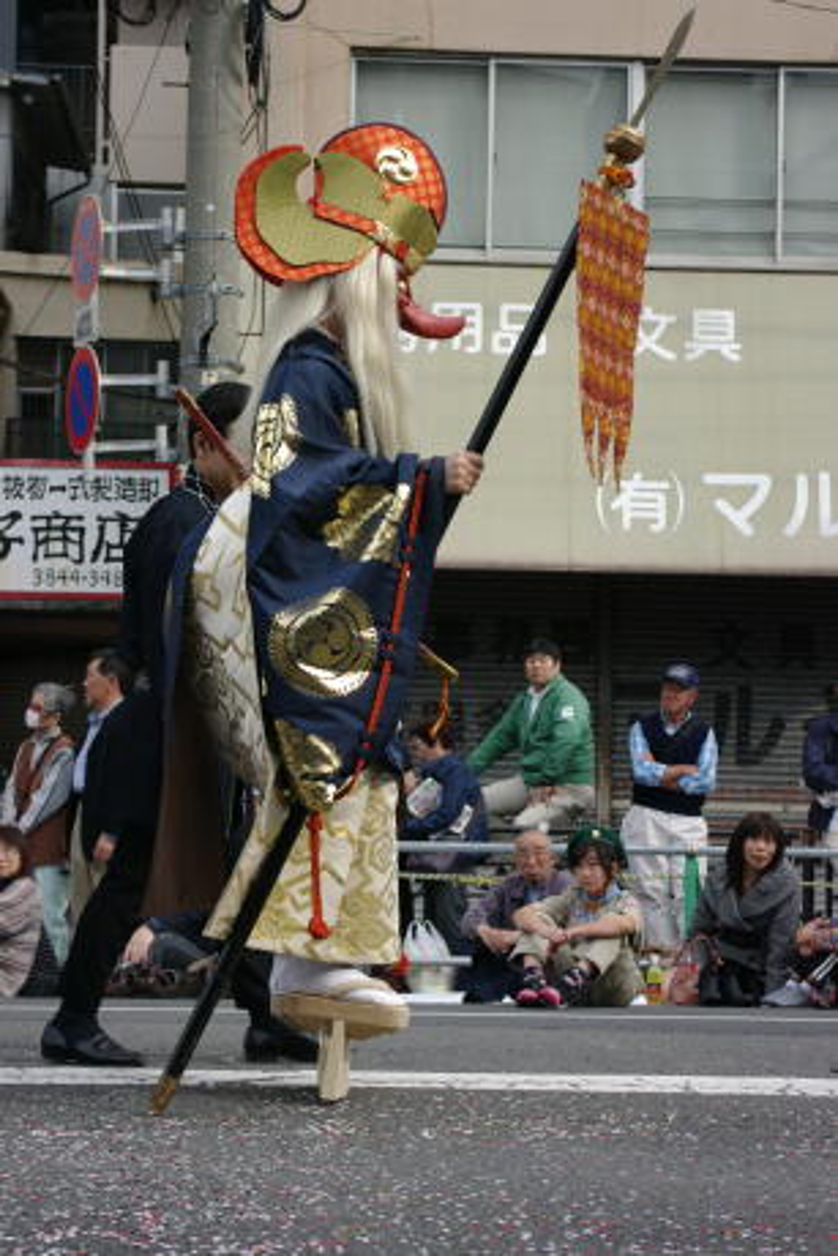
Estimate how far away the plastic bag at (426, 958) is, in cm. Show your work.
Edge pixels: (425, 921), (433, 995)
Actual span ≈ 30.2 cm
Span in pixels = √((433 − 425)² + (995 − 921)²) = 74 px
Focal length ≈ 4580 px
Depth = focal length × actual span / span in pixels = 4580 × 30.2 / 74 = 1869.1 cm
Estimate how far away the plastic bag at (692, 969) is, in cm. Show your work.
Edge pixels: (699, 933), (680, 1006)
Actual span ≈ 28.1 cm
Span in pixels = √((699 − 680)² + (1006 − 933)²) = 75 px
Depth = focal length × actual span / span in pixels = 4580 × 28.1 / 75 = 1716.0 cm
